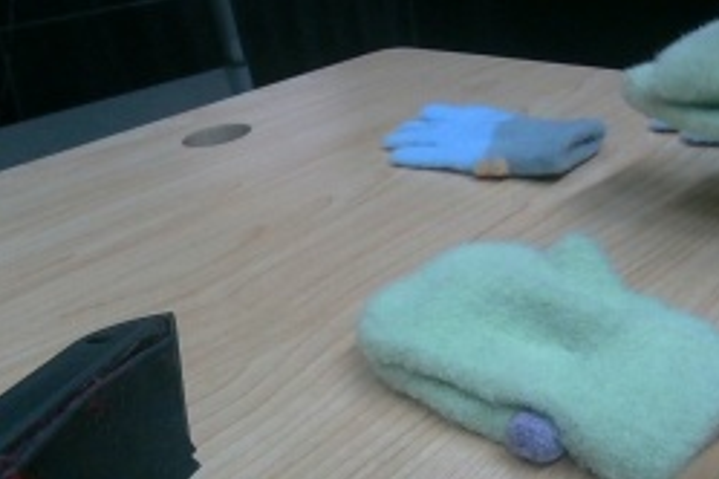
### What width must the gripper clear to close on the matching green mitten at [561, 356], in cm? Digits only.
10.3

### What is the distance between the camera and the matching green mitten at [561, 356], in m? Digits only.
0.177

